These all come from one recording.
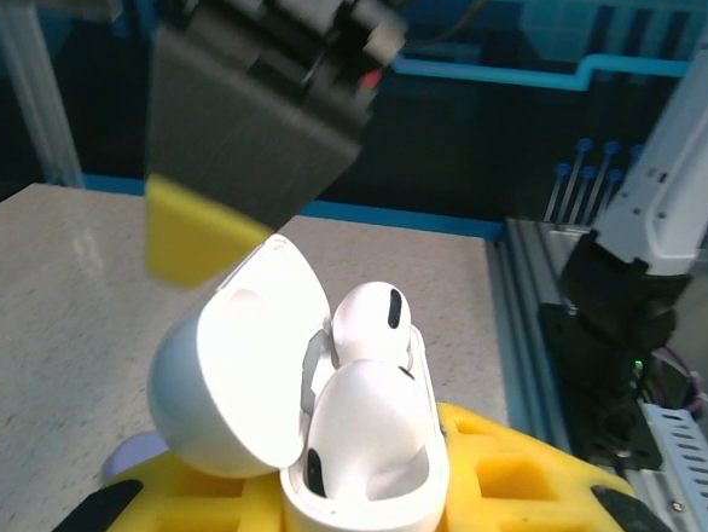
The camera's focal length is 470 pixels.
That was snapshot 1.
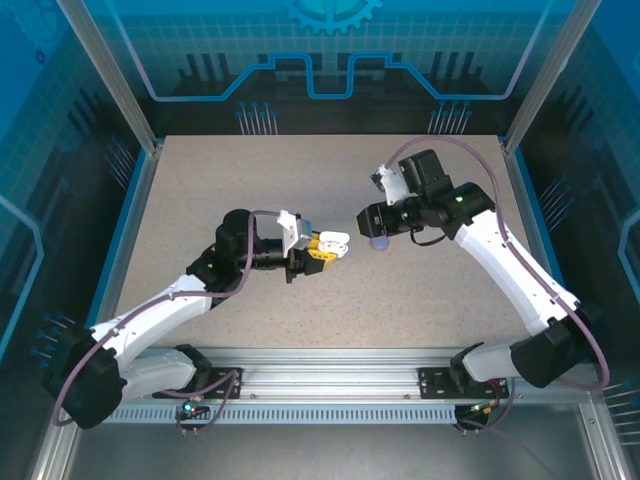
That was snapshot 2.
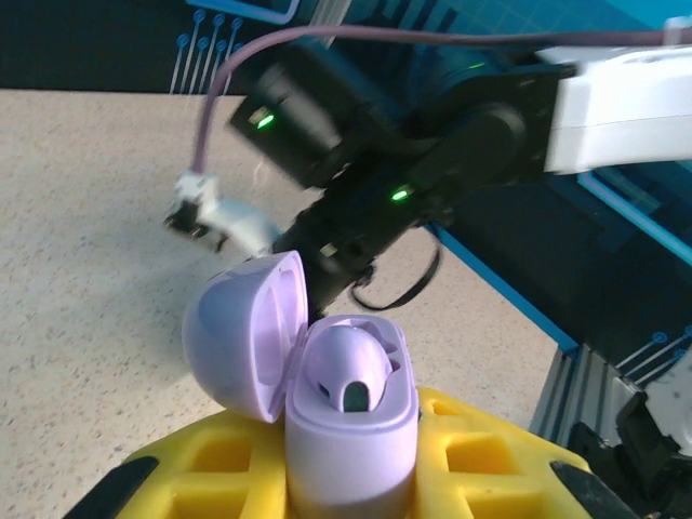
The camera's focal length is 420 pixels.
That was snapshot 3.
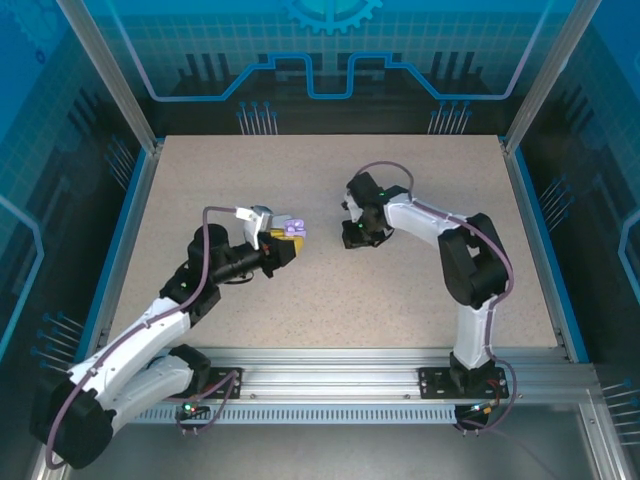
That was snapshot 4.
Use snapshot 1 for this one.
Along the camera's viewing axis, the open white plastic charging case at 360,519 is 2.1 in out.
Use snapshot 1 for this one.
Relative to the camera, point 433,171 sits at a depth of 27.6 in.
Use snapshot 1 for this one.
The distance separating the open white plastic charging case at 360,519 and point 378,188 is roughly 27.3 in.
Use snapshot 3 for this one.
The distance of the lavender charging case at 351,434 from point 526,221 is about 28.8 in.
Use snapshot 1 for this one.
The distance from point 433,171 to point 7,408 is 22.6 in.
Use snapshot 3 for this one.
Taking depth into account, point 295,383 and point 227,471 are 0.8 in apart.
